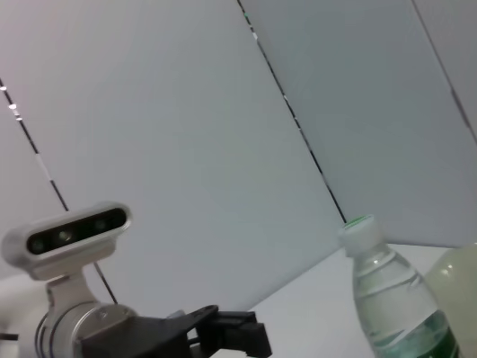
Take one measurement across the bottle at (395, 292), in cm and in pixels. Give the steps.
Physical size ~ 5.4 cm
Edge pixels: (356, 310), (424, 280)
Apparent size = sqrt((424 - 356)**2 + (310 - 280)**2) = 74 px
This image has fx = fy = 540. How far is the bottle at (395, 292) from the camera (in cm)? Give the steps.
Distance from the camera = focal length * physical size / apparent size = 540 * 5.4 / 74 = 39.4 cm
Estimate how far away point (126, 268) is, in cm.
85.2
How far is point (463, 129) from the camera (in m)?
0.633
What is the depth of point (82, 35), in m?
0.861
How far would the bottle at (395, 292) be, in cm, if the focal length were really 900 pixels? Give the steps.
Distance from the camera = focal length * physical size / apparent size = 900 * 5.4 / 74 = 65.7 cm
